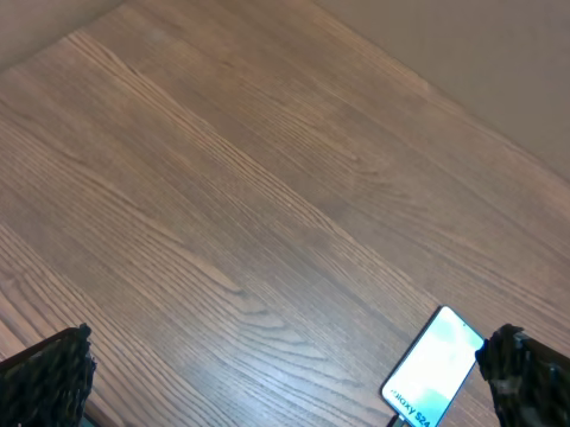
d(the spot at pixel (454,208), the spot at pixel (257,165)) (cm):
32.0
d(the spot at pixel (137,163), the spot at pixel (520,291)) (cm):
58.7
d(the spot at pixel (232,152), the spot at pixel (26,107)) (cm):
28.7
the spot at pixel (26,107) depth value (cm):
51.8
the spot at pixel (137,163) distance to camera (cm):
52.2
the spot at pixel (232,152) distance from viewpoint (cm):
56.3
